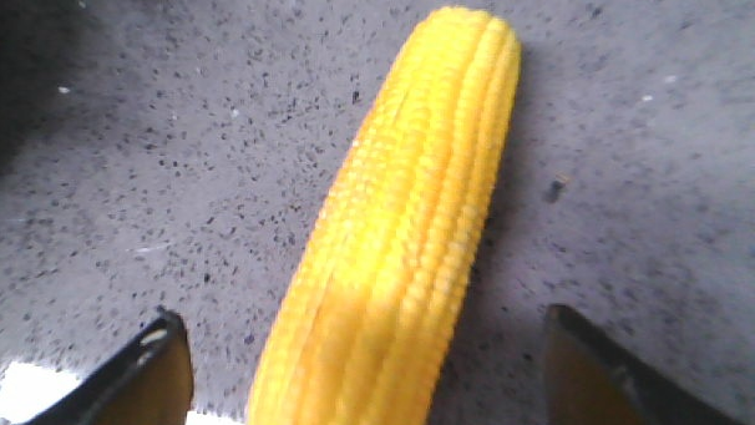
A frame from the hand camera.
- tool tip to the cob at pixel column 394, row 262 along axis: 0.053 meters
